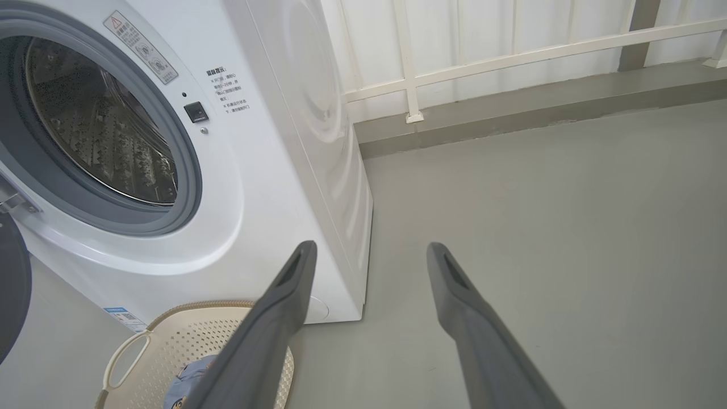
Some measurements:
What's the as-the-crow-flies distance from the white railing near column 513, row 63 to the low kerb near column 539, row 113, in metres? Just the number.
0.196

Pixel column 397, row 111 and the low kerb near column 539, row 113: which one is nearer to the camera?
low kerb near column 539, row 113

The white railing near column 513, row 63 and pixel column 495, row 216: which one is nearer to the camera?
pixel column 495, row 216

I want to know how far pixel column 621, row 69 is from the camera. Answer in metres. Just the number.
1.022

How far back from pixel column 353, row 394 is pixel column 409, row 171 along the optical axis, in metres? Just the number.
0.523

